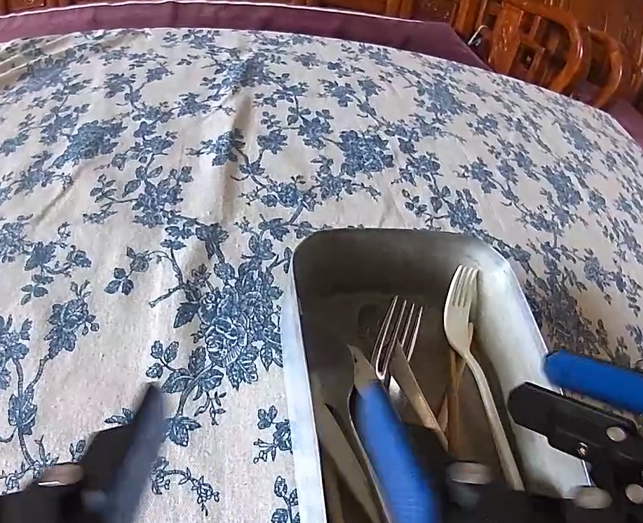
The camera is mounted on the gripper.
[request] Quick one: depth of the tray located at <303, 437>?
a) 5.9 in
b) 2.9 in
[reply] a
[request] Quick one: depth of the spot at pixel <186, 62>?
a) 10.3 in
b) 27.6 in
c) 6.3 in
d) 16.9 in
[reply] d
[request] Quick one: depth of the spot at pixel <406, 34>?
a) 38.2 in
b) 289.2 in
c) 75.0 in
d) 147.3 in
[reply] a
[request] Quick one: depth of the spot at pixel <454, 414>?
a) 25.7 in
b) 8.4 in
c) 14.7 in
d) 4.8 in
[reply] b
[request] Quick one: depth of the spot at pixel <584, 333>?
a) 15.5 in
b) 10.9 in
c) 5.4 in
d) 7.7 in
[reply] b
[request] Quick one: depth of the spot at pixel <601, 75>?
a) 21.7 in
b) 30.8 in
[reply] b
